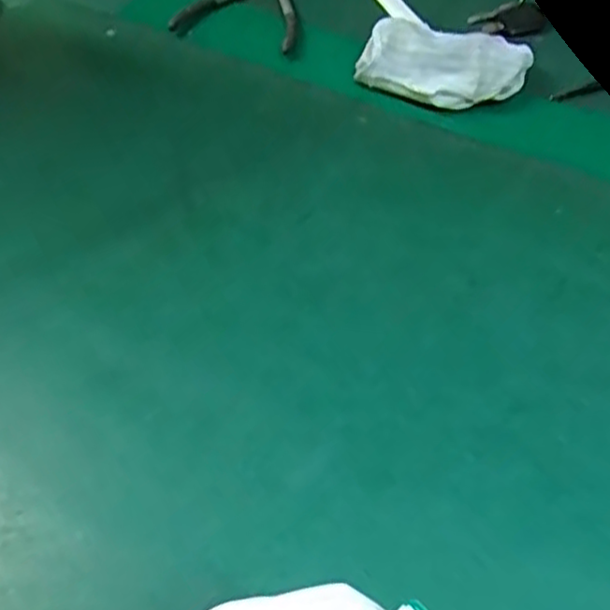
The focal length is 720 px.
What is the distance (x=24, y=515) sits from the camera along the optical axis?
35.4cm

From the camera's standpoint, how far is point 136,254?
1.525 ft

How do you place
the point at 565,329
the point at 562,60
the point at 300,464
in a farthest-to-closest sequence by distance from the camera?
1. the point at 562,60
2. the point at 565,329
3. the point at 300,464

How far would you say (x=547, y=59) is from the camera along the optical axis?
1.979 feet

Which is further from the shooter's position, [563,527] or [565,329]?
[565,329]

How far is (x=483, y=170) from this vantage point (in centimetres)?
51.8

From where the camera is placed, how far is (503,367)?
1.374 ft

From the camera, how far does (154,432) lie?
38.4cm

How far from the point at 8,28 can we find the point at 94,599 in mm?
518

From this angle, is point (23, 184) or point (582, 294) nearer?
point (582, 294)

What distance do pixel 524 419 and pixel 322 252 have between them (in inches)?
6.31

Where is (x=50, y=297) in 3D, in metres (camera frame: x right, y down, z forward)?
(-0.163, -0.005, 0.453)

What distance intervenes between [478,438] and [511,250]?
0.467 feet

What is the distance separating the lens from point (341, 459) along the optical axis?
37.6 cm

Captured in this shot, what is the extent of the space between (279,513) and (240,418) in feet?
0.188

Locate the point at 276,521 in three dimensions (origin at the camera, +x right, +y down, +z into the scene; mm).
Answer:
(-14, 107, 355)

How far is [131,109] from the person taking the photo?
0.571m

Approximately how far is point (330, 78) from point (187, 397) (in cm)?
30.3

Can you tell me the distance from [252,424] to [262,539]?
0.064 m

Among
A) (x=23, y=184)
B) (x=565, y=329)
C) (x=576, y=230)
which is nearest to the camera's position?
(x=565, y=329)

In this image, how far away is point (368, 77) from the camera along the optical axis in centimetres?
56.0

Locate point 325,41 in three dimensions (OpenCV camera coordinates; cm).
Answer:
(1.7, -22.1, 59.9)
